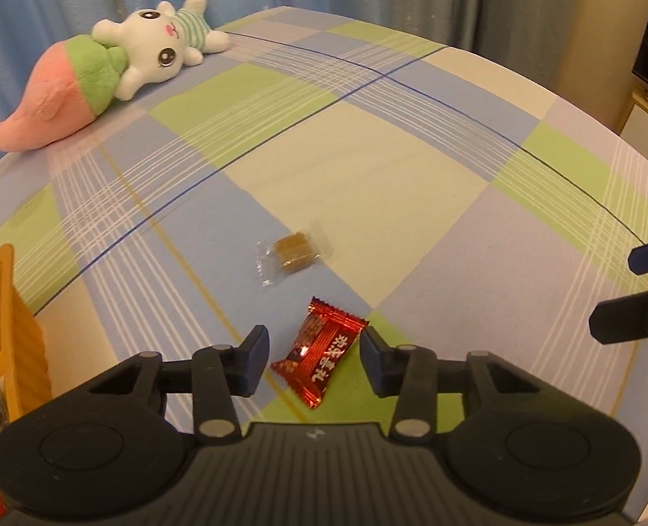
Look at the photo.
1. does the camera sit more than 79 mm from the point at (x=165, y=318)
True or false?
True.
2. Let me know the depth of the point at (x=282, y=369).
168 mm.
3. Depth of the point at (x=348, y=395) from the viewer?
166 mm.
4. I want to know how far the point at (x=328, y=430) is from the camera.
59 mm.
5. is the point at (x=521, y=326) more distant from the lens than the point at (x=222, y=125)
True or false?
False.
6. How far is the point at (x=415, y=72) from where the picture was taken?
341 mm.
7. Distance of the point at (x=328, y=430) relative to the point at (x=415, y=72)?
399 mm.
